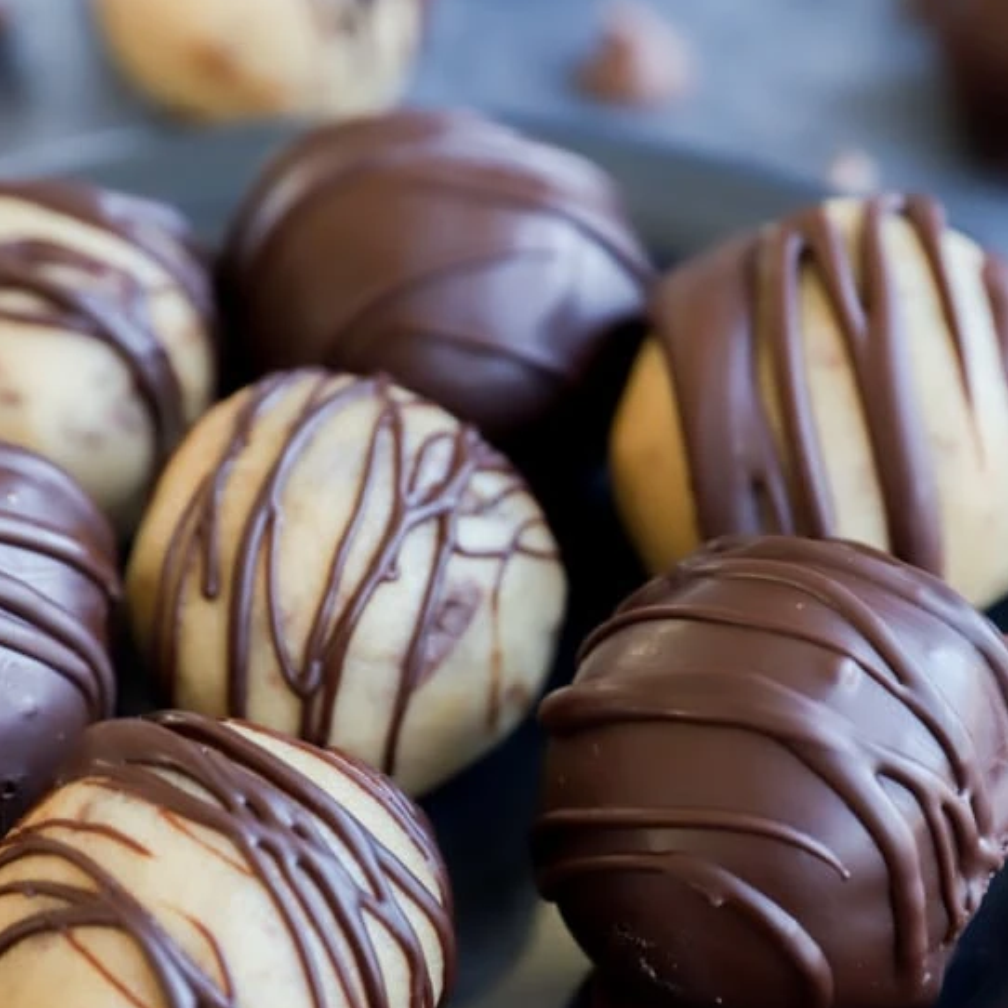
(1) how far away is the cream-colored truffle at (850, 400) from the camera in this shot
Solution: The depth is 228 mm.
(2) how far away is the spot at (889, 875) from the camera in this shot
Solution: The depth is 205 mm.
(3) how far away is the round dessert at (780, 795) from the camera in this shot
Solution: The depth is 203 mm.
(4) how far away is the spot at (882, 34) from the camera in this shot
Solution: The depth is 348 mm.
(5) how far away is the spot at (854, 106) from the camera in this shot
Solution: The depth is 336 mm.
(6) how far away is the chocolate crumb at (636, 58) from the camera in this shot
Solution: The depth is 335 mm.
